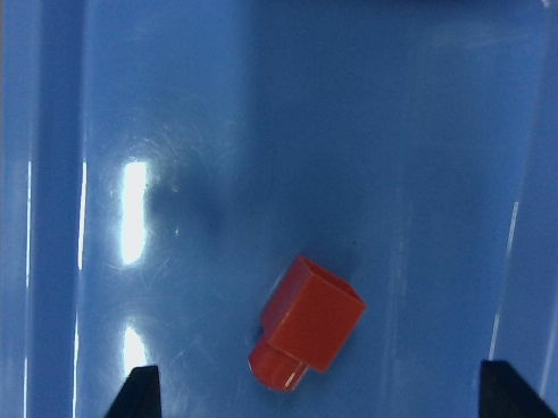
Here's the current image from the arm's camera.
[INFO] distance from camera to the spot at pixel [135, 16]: 22.0 centimetres
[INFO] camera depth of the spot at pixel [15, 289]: 21.0 centimetres
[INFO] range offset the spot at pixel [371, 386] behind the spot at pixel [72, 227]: 4.0 centimetres
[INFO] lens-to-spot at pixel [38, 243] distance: 21.2 centimetres
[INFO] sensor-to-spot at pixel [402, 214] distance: 25.5 centimetres
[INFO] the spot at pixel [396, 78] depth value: 24.2 centimetres
